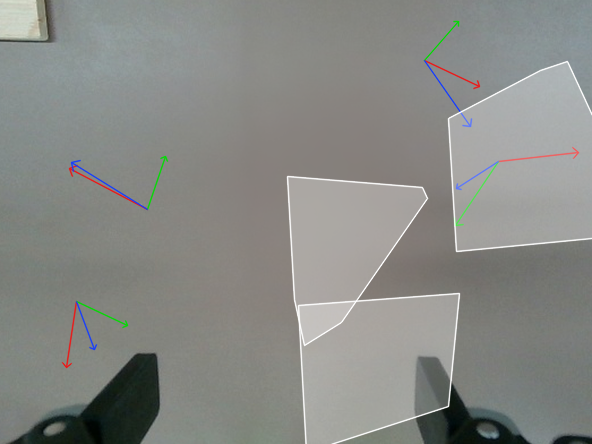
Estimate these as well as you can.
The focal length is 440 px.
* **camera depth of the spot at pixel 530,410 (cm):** 64.8
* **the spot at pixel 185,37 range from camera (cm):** 53.0
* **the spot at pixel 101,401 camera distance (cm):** 12.3
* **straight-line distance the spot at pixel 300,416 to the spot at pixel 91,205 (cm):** 42.4
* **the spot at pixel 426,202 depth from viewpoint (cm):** 57.1
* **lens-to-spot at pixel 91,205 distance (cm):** 59.1
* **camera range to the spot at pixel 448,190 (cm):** 56.6
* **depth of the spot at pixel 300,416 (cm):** 66.6
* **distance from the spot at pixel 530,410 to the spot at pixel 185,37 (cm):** 71.6
